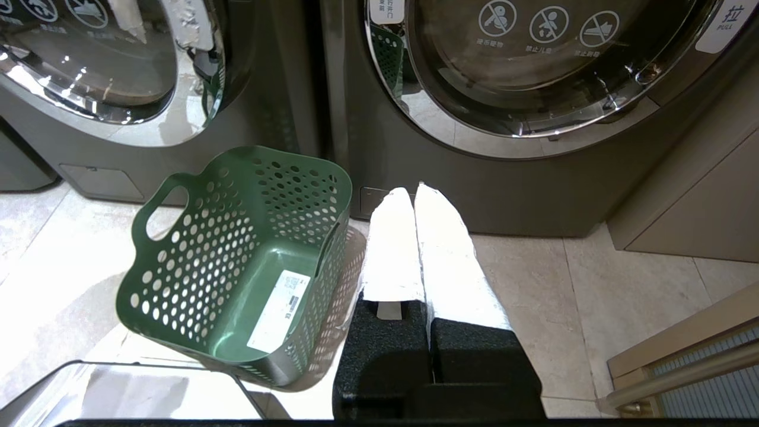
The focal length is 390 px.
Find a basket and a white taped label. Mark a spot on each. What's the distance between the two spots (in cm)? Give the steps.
Basket: at (257, 233), depth ≈ 91.3 cm
White taped label: at (270, 331), depth ≈ 85.2 cm
Gap across the image ≈ 21.9 cm
Depth gap = 91.3 - 85.2 = 6.1 cm
Straight-line distance = sqrt(gap across the image^2 + depth gap^2) = sqrt(21.9^2 + 6.1^2) = 22.7 cm
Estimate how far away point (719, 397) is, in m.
0.56
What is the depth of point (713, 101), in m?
0.66
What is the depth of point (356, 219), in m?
1.03
